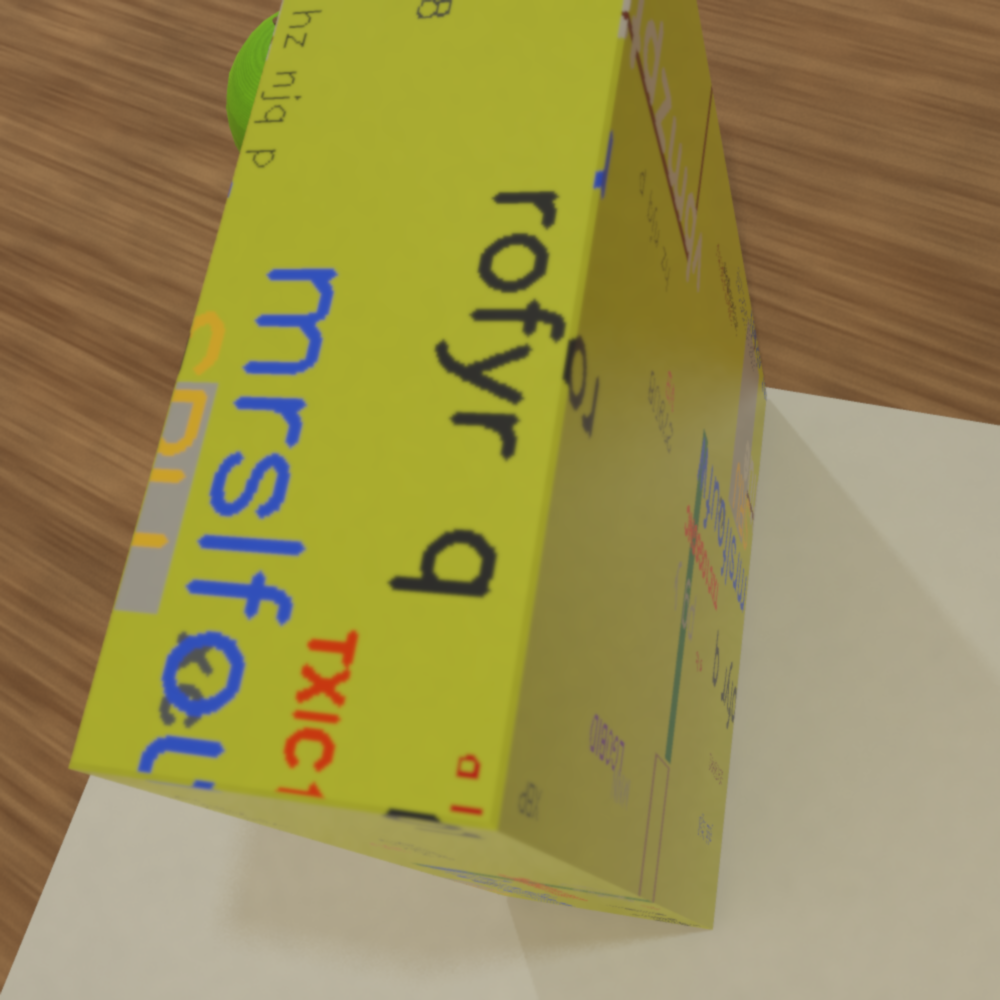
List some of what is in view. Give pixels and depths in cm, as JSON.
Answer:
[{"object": "box", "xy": [459, 462], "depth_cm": 15.5}]

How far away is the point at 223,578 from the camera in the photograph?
158 mm

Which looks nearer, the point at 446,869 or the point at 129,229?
the point at 446,869

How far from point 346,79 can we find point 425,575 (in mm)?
81

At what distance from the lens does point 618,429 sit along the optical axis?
18.4 centimetres

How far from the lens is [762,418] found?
1.192ft

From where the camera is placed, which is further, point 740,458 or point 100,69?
point 100,69

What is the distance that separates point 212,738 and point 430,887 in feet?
0.691

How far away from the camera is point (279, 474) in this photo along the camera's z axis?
6.37 inches

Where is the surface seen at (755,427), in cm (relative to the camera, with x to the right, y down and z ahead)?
(7.2, -2.1, 34.8)

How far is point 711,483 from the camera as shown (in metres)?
0.275

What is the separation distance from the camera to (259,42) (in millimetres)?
402

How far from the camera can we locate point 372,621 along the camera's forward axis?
15.0cm

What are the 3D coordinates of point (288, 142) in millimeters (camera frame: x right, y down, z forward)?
(-32, -53, 183)

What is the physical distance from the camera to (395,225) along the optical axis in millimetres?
172

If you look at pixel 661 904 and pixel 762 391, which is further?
pixel 762 391

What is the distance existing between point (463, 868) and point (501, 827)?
0.319 ft

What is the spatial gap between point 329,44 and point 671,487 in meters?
0.097
